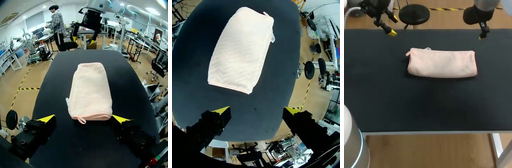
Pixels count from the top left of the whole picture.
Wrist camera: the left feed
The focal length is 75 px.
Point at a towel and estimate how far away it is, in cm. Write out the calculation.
Pixel: (90, 90)
Edge pixels: (69, 96), (109, 89)
Apparent span = √((109 - 69)² + (96 - 89)²) = 41 px
True span ≈ 19.4 cm
Depth = focal length · true span / apparent span = 75 · 19.4 / 41 = 35.5 cm
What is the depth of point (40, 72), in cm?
164.4
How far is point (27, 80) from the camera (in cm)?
150.5
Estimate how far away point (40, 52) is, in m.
1.83
